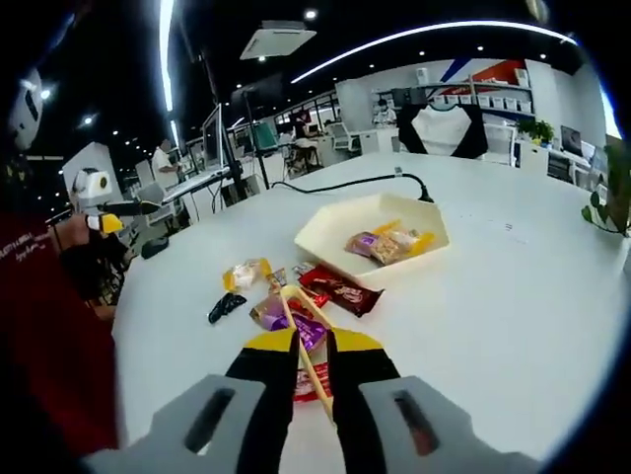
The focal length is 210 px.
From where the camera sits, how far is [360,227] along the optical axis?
32.3 cm

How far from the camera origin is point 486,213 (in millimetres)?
275

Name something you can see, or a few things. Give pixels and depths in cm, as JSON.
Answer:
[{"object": "dark red bar", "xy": [340, 289], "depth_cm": 20.5}, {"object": "purple packet", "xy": [314, 331], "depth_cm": 16.6}, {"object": "yellow packet", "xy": [245, 274], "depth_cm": 26.2}, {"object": "cream hexagonal container", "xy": [325, 232], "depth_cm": 32.4}]

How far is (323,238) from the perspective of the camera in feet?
1.03

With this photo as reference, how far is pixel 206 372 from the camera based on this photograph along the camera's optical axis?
0.488ft

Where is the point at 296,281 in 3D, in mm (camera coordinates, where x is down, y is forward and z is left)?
(56, 249, 20)

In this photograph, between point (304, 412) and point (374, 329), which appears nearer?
point (304, 412)

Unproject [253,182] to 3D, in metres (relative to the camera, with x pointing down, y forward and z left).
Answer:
(-0.569, 2.096, 0.626)

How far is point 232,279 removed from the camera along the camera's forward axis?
0.826ft

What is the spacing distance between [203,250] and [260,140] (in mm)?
1626

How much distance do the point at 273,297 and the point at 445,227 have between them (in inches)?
8.67

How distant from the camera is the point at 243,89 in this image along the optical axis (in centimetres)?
152.2

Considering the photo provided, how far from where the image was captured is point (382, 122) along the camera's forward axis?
3724 millimetres

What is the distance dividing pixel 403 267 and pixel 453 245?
0.368 feet

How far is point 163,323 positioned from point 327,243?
0.27 metres

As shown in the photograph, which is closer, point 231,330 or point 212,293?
point 231,330

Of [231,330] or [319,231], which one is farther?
[319,231]

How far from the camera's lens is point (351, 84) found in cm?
450.4
